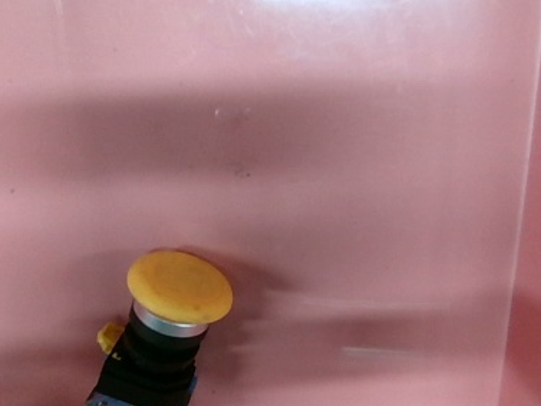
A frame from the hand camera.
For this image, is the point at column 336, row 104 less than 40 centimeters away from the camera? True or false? true
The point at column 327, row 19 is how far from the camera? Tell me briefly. It's 19.2 centimeters away.
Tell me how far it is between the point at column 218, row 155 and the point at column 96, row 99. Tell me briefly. About 4.8 centimeters.
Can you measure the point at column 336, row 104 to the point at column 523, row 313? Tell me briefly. About 10.4 centimeters.
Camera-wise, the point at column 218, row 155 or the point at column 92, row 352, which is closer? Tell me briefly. The point at column 218, row 155 is nearer.
